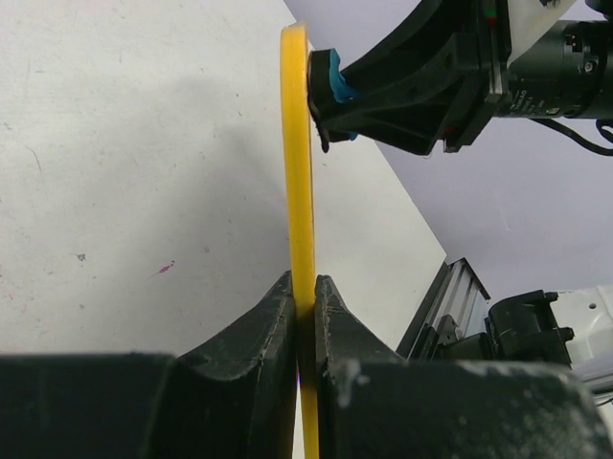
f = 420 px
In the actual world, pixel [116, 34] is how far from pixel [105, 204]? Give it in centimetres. 18.3 centimetres.
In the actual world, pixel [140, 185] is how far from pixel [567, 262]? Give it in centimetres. 68.2 centimetres.
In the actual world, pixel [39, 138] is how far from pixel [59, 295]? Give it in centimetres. 10.8 centimetres.
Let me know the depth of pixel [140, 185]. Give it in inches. 12.2 inches.
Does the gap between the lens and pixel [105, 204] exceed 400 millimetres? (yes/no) No.
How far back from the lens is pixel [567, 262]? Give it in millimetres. 681 millimetres.
